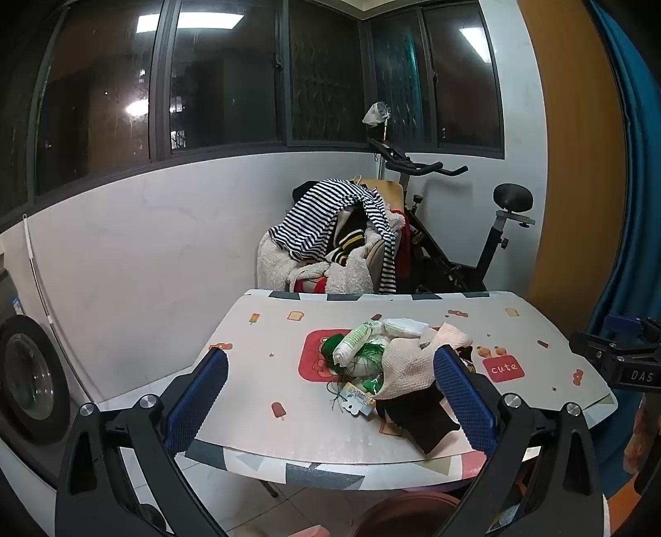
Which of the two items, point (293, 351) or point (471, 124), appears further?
point (471, 124)

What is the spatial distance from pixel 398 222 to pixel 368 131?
1094mm

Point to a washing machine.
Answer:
(29, 372)

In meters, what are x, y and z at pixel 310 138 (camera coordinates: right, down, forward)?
(-0.121, -0.905, 1.519)

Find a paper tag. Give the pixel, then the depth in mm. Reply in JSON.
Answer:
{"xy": [357, 401], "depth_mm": 414}

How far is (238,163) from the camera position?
1.073m

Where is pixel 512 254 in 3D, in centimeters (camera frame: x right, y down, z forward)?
(102.7, -11.4, 114.3)

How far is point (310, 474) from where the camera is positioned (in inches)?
11.52

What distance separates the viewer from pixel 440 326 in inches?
24.24

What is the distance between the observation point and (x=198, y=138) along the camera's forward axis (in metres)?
1.038

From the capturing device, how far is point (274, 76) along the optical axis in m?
1.173

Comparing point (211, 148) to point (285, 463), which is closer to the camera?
point (285, 463)

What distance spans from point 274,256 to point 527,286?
1.374 metres

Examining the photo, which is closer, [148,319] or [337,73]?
[148,319]

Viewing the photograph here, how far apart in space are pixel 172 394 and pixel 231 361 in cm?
50.2

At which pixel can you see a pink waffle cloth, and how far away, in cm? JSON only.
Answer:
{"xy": [409, 364], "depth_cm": 33.1}

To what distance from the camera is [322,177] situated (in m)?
1.415

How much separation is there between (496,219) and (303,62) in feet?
5.036

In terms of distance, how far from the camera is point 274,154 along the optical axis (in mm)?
1180

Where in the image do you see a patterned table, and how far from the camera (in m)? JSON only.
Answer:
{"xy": [265, 331], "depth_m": 0.633}

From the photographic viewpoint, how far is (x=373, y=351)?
45.9 cm

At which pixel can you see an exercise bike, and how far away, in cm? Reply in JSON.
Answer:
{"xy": [489, 250], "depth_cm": 104.1}
